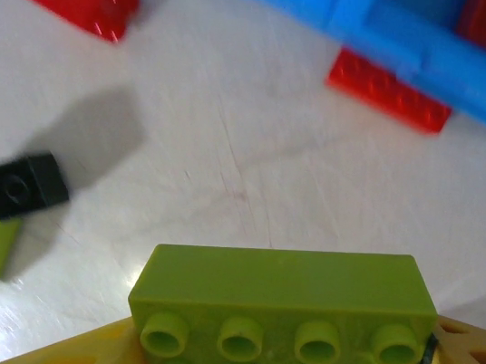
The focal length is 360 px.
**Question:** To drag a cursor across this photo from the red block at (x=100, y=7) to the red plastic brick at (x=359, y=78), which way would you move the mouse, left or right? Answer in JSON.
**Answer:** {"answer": "right"}

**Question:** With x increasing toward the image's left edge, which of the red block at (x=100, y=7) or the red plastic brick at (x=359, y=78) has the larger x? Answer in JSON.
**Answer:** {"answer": "the red block"}

